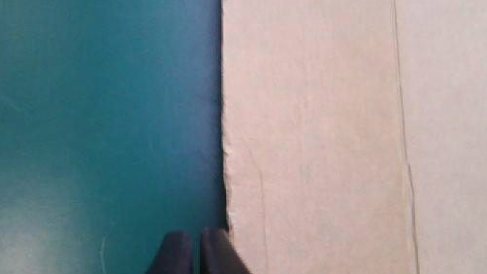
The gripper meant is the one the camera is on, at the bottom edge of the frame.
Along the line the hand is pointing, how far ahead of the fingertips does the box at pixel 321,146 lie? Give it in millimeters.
127

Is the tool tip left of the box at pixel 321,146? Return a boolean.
true

